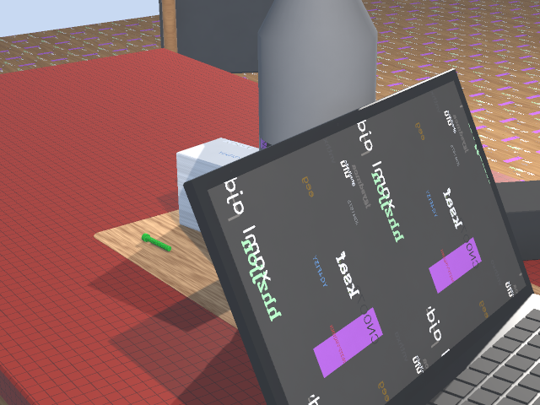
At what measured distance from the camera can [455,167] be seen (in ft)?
2.639

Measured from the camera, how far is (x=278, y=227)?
2.116ft

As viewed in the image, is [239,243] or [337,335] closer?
[239,243]

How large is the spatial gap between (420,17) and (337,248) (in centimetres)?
516.2

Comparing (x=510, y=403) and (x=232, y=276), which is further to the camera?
(x=510, y=403)

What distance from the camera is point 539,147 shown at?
3.607 meters

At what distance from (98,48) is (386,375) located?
4.552m

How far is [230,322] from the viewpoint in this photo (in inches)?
32.88

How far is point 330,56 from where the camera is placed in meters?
0.724

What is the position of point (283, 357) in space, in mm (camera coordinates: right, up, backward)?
(8, -93, -625)

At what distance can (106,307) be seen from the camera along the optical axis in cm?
86.3

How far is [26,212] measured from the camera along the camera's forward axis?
1060 mm

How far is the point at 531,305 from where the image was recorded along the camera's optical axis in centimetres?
83.1

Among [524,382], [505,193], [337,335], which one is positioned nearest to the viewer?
[337,335]

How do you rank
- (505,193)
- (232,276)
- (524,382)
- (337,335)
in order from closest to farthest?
1. (232,276)
2. (337,335)
3. (524,382)
4. (505,193)

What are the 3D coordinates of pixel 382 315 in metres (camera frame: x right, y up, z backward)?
(0.076, -0.077, -0.702)

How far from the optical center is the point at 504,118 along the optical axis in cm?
392.4

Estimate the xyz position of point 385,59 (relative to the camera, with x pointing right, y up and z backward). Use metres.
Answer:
(0.533, 0.662, -4.800)

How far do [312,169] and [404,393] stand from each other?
0.165 m

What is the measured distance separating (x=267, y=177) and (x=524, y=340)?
260 mm

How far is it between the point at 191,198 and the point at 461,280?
26.4cm

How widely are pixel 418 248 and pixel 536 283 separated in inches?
7.68

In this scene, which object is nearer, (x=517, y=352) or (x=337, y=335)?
(x=337, y=335)
